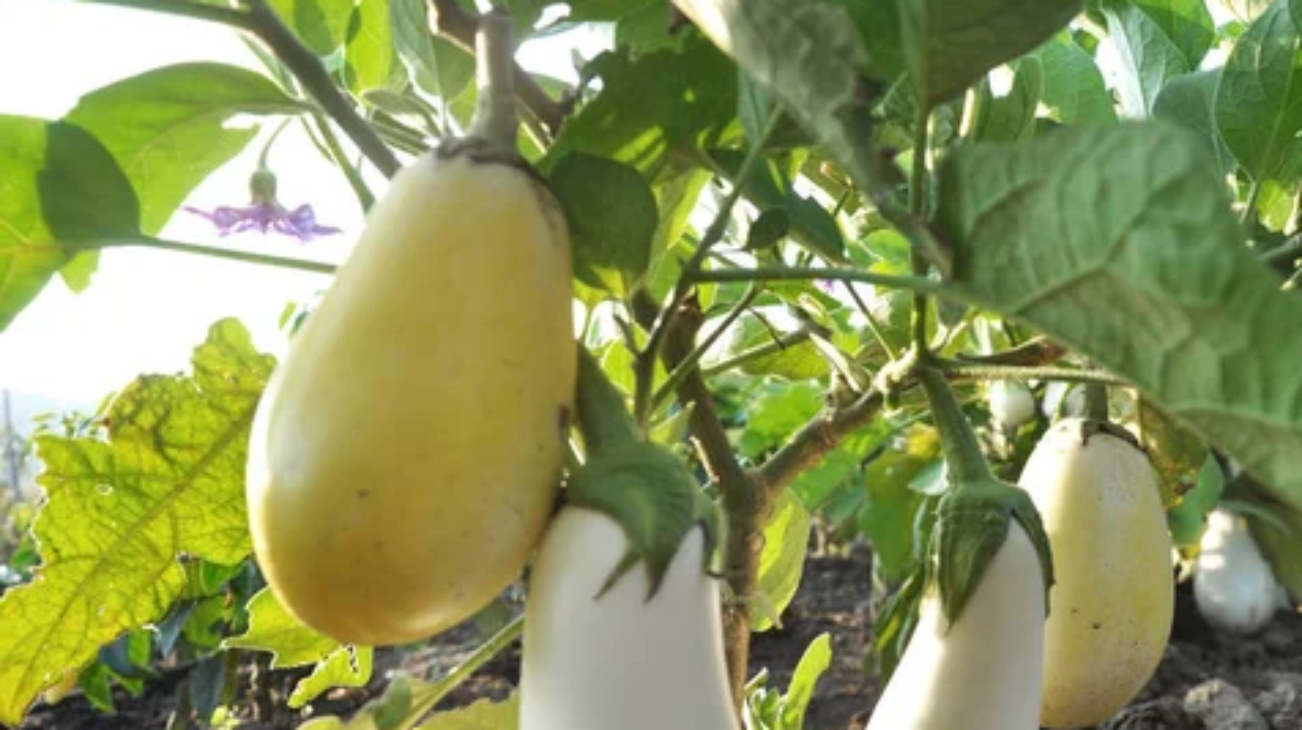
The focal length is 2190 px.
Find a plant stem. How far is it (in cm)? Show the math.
Location: (728, 488)
Edges: (685, 302), (739, 706)
Apparent size = sqrt((739 - 685)**2 + (706 - 302)**2) = 408 px
Real size ~ 12.0 cm
Depth = focal length * real size / apparent size = 2190 * 12.0 / 408 = 64.4 cm
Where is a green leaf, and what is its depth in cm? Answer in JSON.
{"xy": [1229, 354], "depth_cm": 44.1}
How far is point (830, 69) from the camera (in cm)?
46.6
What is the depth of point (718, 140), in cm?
56.1
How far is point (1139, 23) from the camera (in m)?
0.75
